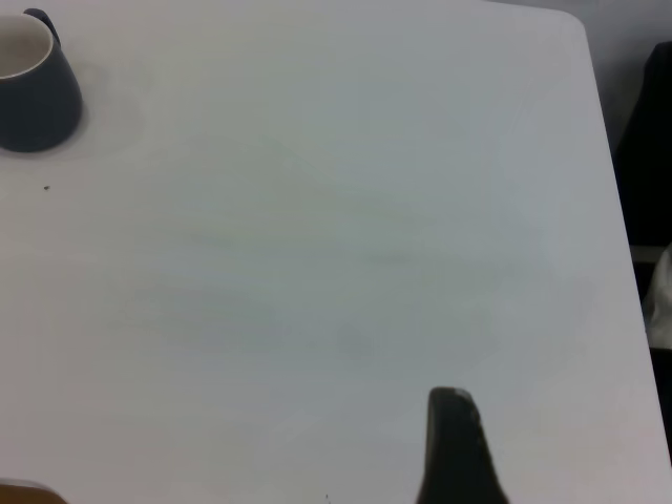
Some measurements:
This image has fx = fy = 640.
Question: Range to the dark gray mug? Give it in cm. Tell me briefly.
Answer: Approximately 53.3 centimetres.

